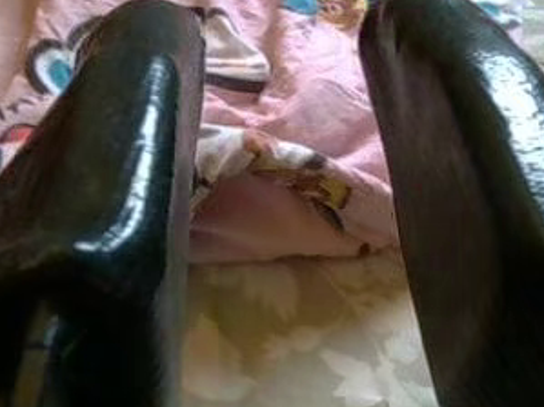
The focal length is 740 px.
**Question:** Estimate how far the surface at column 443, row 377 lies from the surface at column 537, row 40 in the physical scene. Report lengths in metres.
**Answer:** 0.601 m

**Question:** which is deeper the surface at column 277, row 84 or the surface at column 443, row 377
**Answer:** the surface at column 277, row 84

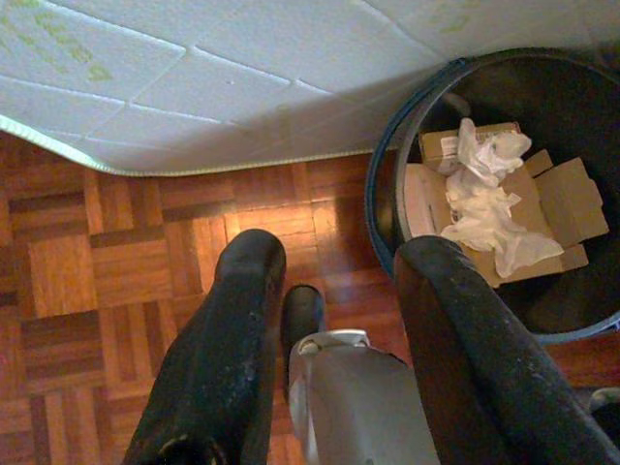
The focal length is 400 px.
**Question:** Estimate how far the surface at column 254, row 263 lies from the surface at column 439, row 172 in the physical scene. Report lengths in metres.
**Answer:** 0.441 m

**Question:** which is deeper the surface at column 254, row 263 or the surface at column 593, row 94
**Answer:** the surface at column 593, row 94

